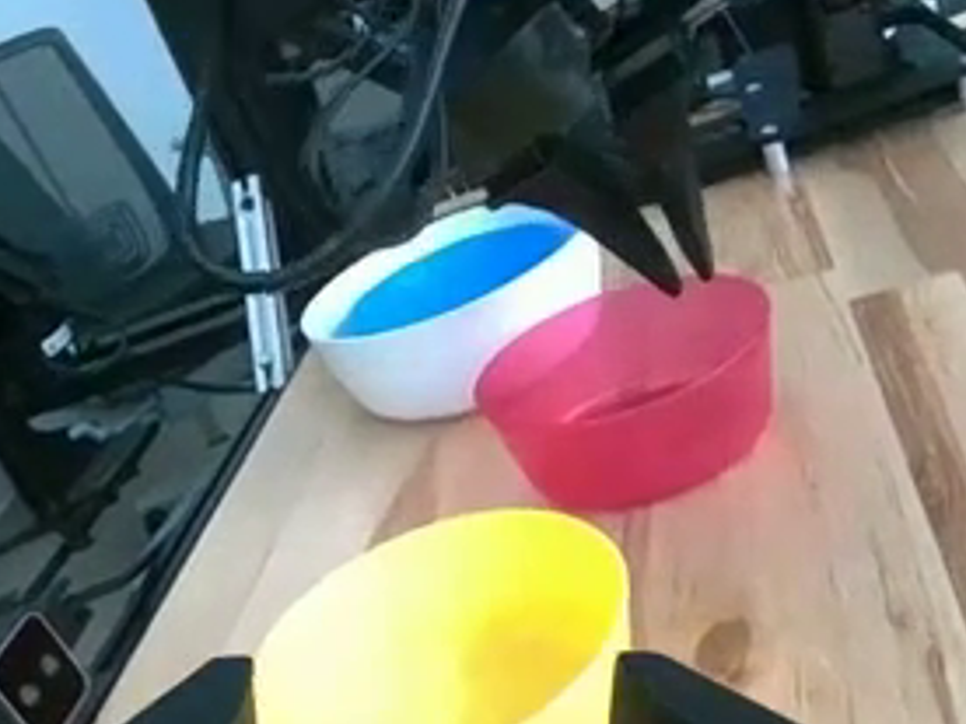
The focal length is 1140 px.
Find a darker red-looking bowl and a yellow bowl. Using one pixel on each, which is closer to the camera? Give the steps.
Darker red-looking bowl: at (638, 365), depth ≈ 50.5 cm
Yellow bowl: at (435, 662), depth ≈ 38.6 cm
Comparison: 38.6 < 50.5
Closer to the camera: yellow bowl
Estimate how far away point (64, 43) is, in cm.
265.2
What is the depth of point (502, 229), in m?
0.631
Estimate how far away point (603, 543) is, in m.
0.331
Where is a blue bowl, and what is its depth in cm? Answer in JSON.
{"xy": [481, 253], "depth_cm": 63.9}
